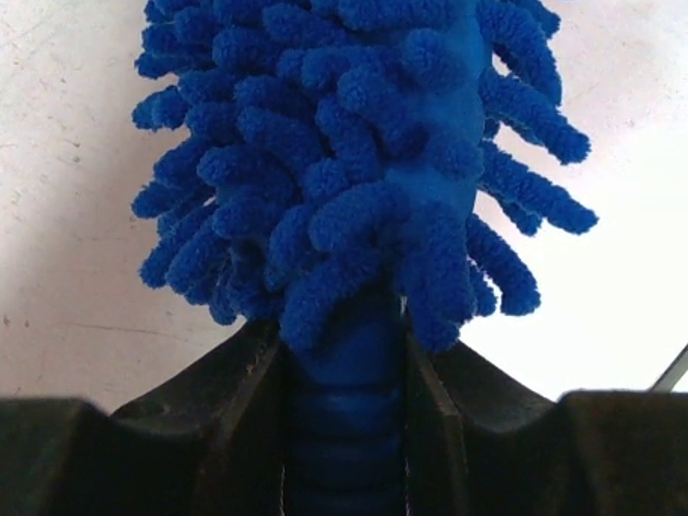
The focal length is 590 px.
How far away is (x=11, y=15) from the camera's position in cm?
25.4

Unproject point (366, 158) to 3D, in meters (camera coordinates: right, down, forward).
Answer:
(0.004, -0.017, 0.100)

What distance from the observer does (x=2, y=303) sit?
255 mm

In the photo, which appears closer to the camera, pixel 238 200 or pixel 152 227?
pixel 238 200

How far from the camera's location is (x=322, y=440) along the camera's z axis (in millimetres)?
108

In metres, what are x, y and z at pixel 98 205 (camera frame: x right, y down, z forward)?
(-0.104, -0.022, 0.250)

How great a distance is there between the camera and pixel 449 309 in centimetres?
9.8

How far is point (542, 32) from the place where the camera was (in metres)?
0.109

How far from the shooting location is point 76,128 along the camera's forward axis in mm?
251

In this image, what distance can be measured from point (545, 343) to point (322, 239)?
6.34 inches

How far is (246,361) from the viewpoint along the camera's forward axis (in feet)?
0.322

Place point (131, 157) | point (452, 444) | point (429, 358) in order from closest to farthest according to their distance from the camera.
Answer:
point (452, 444) < point (429, 358) < point (131, 157)

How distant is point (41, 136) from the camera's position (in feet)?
0.829

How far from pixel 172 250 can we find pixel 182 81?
34mm

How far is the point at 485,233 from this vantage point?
11.5cm

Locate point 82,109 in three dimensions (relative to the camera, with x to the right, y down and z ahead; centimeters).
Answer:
(-11.2, -6.4, 25.1)

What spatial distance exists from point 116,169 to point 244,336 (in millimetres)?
167

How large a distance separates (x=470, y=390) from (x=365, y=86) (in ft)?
0.164

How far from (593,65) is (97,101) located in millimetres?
206

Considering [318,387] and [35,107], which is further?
[35,107]

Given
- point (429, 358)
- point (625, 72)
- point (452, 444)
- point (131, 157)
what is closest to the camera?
point (452, 444)

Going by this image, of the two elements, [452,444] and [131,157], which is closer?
[452,444]
